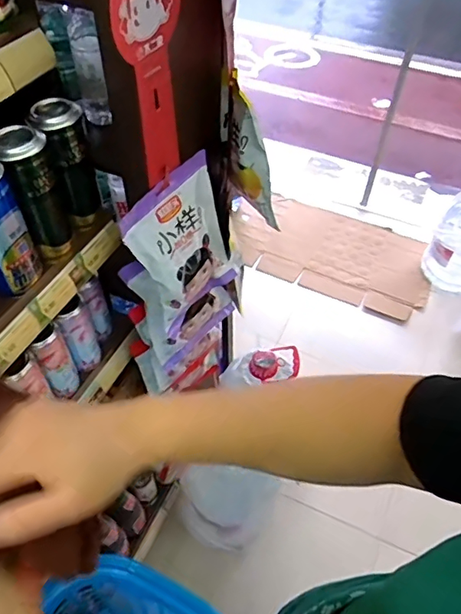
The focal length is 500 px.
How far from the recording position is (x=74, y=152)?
59.6cm

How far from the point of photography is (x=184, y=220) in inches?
27.76

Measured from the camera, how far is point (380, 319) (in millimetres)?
1884

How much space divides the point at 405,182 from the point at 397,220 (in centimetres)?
28.1

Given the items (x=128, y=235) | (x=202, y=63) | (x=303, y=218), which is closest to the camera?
(x=128, y=235)

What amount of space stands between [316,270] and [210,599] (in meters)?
1.231

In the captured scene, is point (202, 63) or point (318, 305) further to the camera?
point (318, 305)

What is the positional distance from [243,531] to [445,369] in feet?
2.901

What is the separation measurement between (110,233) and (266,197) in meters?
0.238

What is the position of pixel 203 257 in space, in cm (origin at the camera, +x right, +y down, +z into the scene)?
(-4.1, -7.5, 76.0)

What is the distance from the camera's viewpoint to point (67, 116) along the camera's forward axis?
0.569 metres

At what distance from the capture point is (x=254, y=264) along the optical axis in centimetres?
205.8

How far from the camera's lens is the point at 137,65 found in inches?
20.40

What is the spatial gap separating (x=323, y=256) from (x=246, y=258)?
1.088 feet

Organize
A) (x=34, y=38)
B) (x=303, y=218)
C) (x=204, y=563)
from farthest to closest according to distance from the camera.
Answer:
(x=303, y=218)
(x=204, y=563)
(x=34, y=38)

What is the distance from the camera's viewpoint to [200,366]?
3.342 ft

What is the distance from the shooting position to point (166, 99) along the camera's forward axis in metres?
0.599

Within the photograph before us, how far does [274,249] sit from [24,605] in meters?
1.813

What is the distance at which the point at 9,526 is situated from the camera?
0.302 metres

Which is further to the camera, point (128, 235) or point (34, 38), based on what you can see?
point (128, 235)

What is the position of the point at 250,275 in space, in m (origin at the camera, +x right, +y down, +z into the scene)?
(0.081, -0.128, 2.011)

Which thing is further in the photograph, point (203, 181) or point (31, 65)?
point (203, 181)

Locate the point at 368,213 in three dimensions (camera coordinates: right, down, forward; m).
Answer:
(0.626, -0.425, 2.272)
